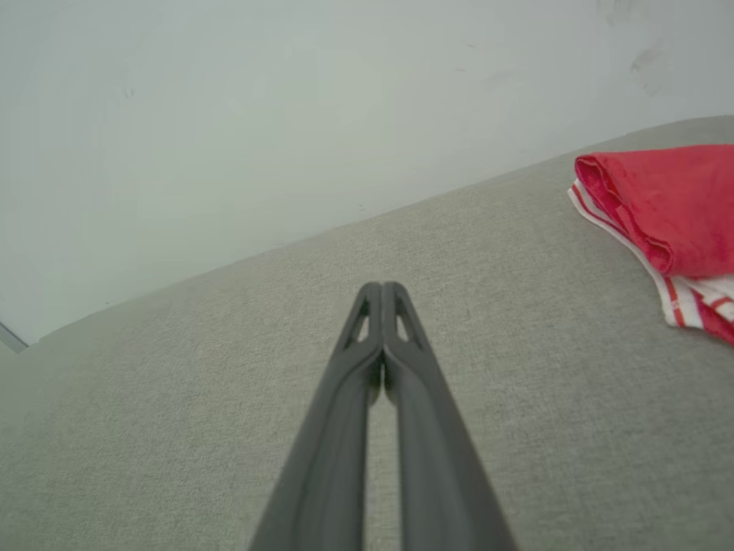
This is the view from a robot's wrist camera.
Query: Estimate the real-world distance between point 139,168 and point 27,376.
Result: About 37.2 centimetres.
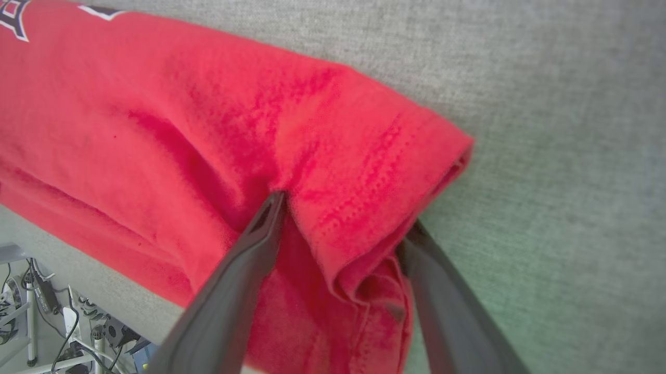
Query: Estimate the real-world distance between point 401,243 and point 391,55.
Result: About 6.4 centimetres.
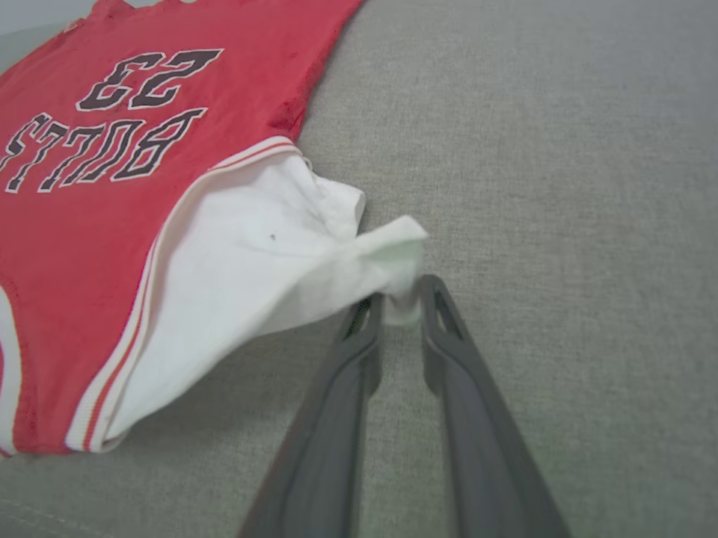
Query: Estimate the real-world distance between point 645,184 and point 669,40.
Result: About 15.5 centimetres.
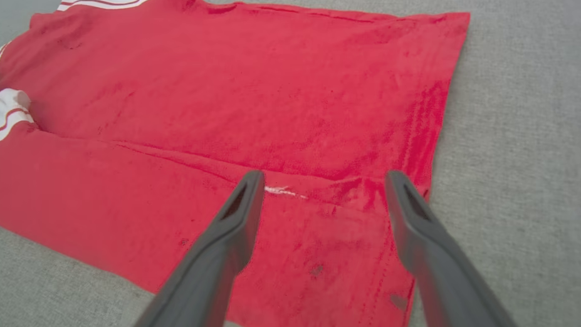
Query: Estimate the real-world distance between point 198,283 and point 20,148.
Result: About 24.7 centimetres.
